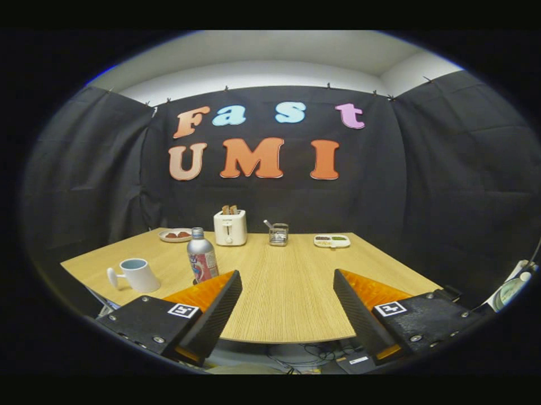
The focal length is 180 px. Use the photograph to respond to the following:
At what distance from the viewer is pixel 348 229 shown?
37.59 inches

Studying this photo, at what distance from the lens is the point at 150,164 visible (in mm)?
994

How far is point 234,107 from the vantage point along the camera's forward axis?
94.7cm

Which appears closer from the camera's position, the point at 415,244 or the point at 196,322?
the point at 196,322

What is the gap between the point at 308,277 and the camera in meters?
0.478

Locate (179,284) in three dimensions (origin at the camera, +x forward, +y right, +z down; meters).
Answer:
(0.399, -0.245, 0.243)

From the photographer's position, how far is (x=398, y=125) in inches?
31.28

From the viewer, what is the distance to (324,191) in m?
0.951

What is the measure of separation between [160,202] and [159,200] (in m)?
0.015

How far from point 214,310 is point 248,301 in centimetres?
33.2

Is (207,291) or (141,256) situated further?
(141,256)

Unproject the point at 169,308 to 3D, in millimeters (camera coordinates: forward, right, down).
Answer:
(72, -56, 64)

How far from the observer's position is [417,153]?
2.373 ft

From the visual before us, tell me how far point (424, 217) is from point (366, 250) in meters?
0.436

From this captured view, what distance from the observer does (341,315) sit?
291mm

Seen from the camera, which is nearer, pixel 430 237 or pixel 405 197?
pixel 430 237

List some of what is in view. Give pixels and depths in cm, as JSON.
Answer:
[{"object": "small plate", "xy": [176, 235], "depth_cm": 82.5}, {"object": "wooden table", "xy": [288, 292], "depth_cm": 40.0}, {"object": "silver bottle", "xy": [201, 256], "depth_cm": 35.1}, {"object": "white divided tray", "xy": [332, 240], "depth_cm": 78.5}, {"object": "white toaster", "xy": [230, 226], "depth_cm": 74.6}, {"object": "white mug", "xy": [138, 274], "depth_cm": 29.1}]

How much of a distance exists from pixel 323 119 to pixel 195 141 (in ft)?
2.490
